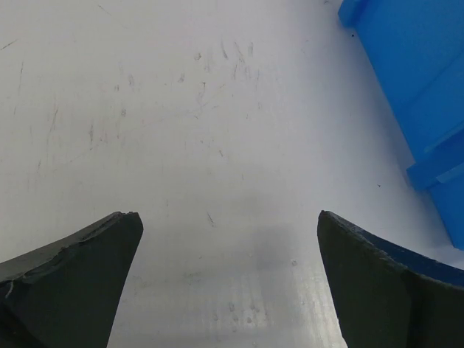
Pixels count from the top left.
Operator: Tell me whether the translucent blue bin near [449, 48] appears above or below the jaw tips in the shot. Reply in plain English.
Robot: The translucent blue bin near [449, 48] appears above the jaw tips in the shot.
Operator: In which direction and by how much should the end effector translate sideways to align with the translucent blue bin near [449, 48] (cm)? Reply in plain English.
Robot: Centering the tool tip on the translucent blue bin near [449, 48] calls for a sideways translation of 11.5 cm to the right.
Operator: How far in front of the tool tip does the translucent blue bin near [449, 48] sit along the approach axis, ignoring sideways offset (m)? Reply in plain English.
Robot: For the fingertips to be even with the translucent blue bin near [449, 48], the arm must advance 0.075 m.
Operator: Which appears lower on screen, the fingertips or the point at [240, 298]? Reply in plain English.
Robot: The point at [240, 298] is lower in the 2D image.
